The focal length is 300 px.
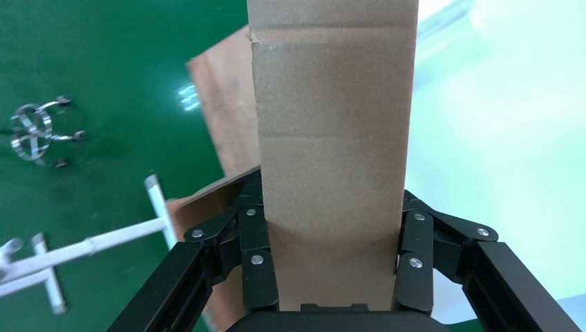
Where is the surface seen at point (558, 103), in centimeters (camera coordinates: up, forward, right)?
(10.3, 46.5, 41.3)

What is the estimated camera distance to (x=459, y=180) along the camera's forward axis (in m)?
0.530

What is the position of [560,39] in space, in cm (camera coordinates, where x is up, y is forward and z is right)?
(19.7, 45.0, 40.2)

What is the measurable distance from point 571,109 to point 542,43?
0.113 meters

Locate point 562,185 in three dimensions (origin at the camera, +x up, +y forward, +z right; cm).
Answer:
(-2.6, 48.5, 43.7)

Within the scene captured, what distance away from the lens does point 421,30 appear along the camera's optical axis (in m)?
0.500

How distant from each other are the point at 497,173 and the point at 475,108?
11.7 cm

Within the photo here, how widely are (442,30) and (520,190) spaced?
0.300 m

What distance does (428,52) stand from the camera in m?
0.506

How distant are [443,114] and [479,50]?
11.2 cm

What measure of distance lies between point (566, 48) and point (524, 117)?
4.37 inches

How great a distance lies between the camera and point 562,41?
45.0 centimetres

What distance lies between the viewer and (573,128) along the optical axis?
18.34 inches

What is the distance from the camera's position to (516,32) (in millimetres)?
464

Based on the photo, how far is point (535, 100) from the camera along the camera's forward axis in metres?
0.474

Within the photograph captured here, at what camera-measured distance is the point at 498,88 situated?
0.486m

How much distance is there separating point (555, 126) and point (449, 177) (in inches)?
6.76

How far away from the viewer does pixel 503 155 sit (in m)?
0.502
